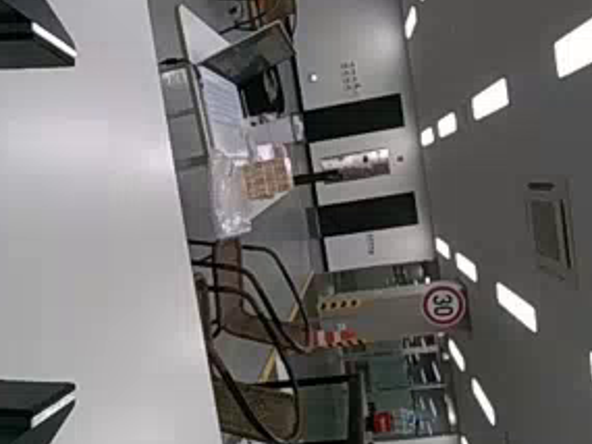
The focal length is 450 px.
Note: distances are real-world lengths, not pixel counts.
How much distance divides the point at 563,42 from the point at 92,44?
367.8 centimetres

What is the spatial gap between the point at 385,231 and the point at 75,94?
368.65 inches

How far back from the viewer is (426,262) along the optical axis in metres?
9.570

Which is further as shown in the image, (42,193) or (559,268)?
(559,268)

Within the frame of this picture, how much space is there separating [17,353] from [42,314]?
39mm

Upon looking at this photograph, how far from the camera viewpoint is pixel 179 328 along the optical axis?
582 millimetres

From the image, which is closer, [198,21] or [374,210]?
[198,21]

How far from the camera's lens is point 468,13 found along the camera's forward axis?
18.084 feet

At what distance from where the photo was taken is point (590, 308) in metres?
3.554

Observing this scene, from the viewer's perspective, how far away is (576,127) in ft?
11.019

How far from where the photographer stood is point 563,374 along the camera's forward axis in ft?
14.100

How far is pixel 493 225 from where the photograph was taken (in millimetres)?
5755

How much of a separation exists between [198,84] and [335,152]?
27.846ft

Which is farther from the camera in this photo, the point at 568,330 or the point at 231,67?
the point at 568,330

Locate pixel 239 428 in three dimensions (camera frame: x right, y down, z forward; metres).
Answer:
(-0.170, 0.625, 1.356)

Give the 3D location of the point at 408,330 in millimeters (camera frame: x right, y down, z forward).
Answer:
(1961, 1913, 7931)

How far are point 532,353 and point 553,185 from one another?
2219 millimetres

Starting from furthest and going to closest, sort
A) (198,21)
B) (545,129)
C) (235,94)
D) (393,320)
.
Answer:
(393,320) → (545,129) → (235,94) → (198,21)

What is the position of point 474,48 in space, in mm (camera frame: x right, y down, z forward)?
(2163, -2107, 5474)

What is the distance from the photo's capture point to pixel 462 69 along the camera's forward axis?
611.5cm

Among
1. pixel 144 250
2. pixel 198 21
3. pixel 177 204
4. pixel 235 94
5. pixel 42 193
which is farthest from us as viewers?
pixel 235 94

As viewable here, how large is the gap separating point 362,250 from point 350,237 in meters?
0.379

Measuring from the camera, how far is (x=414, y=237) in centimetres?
951.8
